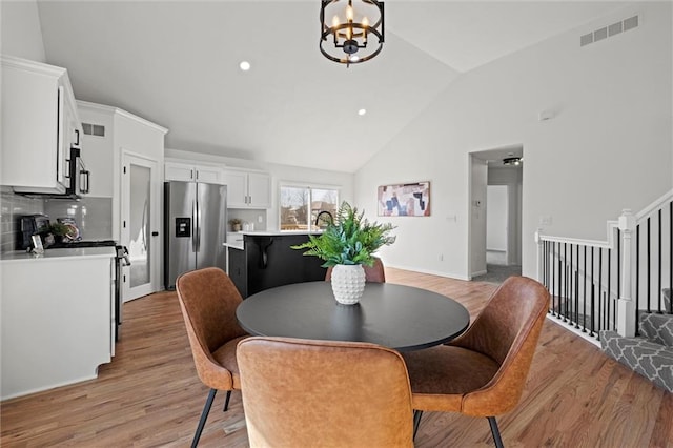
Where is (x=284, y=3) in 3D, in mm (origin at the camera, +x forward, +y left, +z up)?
(4012, 657, 2780)

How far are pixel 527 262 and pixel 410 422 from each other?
202 inches

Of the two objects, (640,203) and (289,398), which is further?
(640,203)

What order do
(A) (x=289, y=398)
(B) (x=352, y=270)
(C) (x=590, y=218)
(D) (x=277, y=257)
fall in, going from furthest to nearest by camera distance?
(C) (x=590, y=218) → (D) (x=277, y=257) → (B) (x=352, y=270) → (A) (x=289, y=398)

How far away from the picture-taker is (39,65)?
84.2 inches

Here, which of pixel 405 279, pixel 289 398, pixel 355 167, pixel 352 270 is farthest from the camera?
pixel 355 167

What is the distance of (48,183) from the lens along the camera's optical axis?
223 centimetres

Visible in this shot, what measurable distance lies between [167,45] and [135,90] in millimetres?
890

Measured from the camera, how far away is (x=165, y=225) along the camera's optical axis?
4.94m

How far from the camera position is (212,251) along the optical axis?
5.33 m

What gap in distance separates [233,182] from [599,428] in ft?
19.2

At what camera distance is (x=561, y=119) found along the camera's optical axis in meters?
4.61

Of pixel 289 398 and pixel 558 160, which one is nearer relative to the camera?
pixel 289 398

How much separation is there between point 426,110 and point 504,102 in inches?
64.2

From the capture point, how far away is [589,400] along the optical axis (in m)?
2.05

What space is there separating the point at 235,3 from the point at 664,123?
17.4 ft

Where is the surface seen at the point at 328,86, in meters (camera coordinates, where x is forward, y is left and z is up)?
(5.37, 0.13, 2.32)

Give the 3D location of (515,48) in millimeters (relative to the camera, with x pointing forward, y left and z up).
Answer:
(5016, -2828, 2762)

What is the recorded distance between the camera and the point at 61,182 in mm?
2410

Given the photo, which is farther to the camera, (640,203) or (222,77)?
(222,77)

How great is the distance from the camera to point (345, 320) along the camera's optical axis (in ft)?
4.46

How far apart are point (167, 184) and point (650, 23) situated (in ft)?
22.0

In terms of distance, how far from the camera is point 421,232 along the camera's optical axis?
22.3 feet
